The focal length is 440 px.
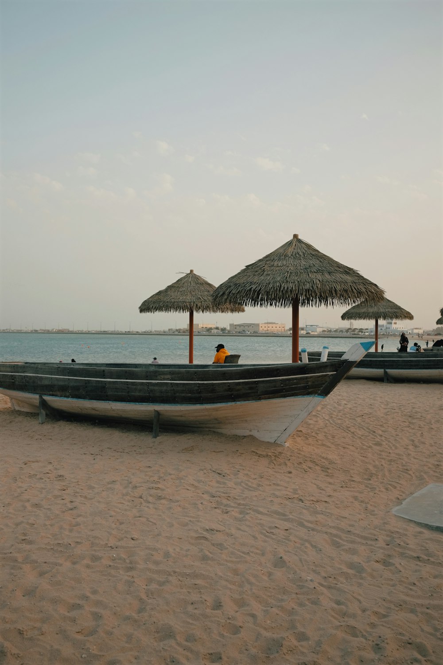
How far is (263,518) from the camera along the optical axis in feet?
12.8

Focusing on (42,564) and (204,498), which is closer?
(42,564)

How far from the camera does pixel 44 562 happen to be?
308 centimetres

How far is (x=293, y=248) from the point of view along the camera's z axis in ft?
31.5

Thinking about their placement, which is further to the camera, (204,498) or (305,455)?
(305,455)

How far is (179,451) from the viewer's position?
19.2ft

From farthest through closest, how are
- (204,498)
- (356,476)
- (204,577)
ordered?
1. (356,476)
2. (204,498)
3. (204,577)

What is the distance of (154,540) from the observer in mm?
3445

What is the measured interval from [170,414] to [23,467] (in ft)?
6.55

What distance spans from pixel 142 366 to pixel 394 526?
6238 mm

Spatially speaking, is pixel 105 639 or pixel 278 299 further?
pixel 278 299

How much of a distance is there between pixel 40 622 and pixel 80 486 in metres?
2.21

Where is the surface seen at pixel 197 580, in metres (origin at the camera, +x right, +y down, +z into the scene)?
(-0.16, 1.63, 2.92)

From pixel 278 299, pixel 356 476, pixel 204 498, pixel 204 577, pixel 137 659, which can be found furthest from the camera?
pixel 278 299

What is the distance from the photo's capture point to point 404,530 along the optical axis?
372 cm

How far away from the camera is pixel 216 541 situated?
346 cm

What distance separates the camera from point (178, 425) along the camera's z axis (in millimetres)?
6523

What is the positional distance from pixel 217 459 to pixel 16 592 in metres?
3.07

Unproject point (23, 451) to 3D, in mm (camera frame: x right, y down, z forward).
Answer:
(-2648, 1587, 5949)

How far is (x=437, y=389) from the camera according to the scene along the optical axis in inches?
467

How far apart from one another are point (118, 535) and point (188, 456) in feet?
7.16

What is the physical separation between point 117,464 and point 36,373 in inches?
161

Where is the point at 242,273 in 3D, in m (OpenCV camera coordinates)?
(0.46, -1.29, 9.80)
